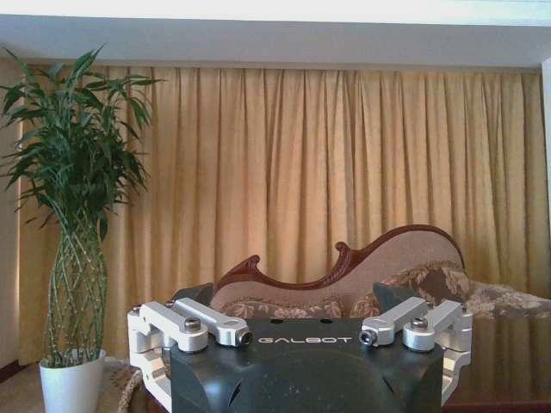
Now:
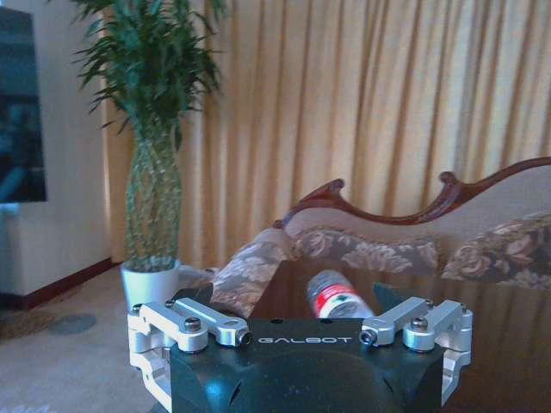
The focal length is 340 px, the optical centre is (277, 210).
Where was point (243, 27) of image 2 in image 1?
[162, 130]
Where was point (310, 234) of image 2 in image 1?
[233, 306]
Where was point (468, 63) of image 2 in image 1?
[346, 157]
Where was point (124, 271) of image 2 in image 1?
[43, 368]
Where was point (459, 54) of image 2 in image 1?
[338, 150]
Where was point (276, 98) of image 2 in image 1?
[195, 187]
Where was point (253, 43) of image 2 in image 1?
[172, 142]
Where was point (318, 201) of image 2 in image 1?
[238, 276]
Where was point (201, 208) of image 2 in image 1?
[125, 294]
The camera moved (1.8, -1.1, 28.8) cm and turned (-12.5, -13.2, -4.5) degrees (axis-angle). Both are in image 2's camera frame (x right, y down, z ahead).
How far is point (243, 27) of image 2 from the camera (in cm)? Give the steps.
Match in image 1: (162, 130)
Lens distortion: small
With the camera's turn undone = (162, 130) rotated by (12.5, 13.2, 4.5) degrees = (249, 46)
Parallax in y = 46 - 27 = 19 px
Pixels from centre = 46 - 210 = -164 px
Depth = (focal length * move down - pixels from centre * move ahead) / parallax = (340 * (-1.1) - (-164) * 28.8) / 19 = (-374 - (-4723.2)) / 19 = 4349.2 / 19 = 228.9 cm
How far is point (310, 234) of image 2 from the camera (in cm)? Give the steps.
Match in image 1: (233, 306)
Lens distortion: small
With the camera's turn undone = (233, 306) rotated by (12.5, 13.2, 4.5) degrees = (308, 228)
Parallax in y = 228 - 234 = -6 px, too small to triangulate
Depth by eye ≈ 165.9 cm
